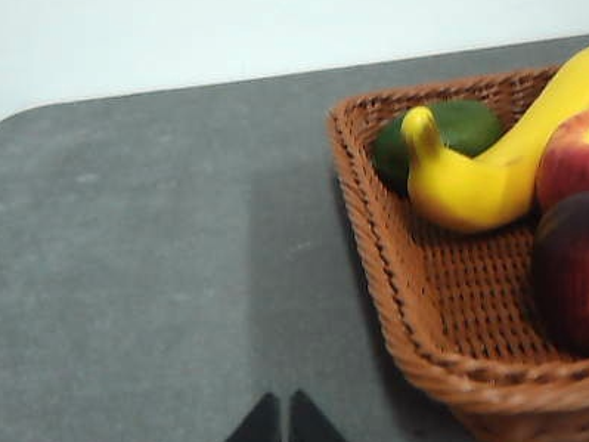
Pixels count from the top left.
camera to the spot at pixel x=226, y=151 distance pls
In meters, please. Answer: 0.552
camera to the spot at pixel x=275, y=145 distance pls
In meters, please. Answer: 0.554
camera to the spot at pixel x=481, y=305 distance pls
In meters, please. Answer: 0.328
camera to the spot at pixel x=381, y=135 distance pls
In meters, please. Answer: 0.418
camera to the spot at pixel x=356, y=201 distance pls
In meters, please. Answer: 0.322
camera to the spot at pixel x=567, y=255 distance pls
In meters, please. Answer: 0.265
